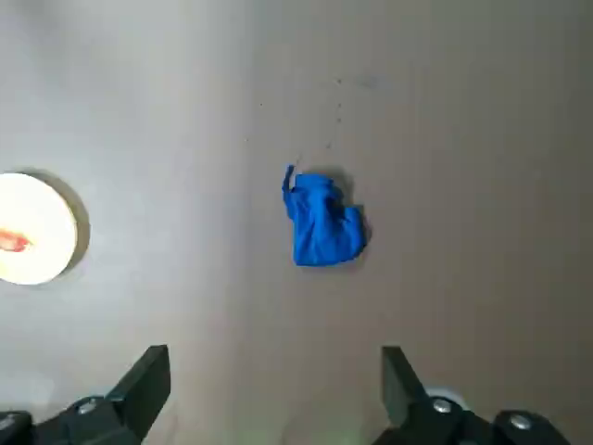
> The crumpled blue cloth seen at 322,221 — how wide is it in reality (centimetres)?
Roughly 11.7 cm.
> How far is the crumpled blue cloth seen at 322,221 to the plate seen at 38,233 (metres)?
Roughly 0.474 m.
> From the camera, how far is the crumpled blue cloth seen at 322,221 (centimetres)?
Roughly 53.5 cm.
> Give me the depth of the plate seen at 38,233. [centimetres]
Roughly 59.3 cm.
